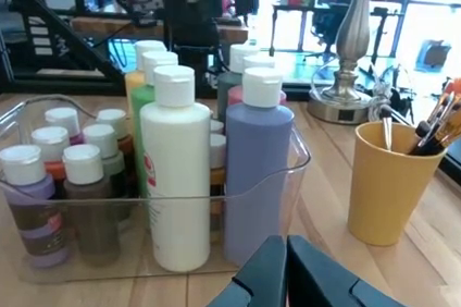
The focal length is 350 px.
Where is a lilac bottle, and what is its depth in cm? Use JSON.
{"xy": [259, 120], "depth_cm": 24.2}
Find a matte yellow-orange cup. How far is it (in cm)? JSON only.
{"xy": [393, 174], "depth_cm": 30.2}
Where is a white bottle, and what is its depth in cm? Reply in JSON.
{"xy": [175, 119], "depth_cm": 22.9}
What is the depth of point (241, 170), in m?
0.259
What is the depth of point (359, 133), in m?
0.333
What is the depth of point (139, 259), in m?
0.285
